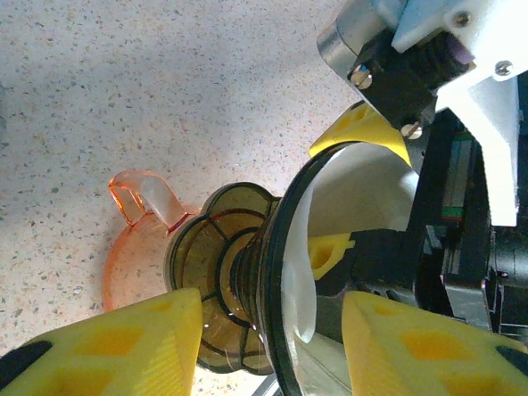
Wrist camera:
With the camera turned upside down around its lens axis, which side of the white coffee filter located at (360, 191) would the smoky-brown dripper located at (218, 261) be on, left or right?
right
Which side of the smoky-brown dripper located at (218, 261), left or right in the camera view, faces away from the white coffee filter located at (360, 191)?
left
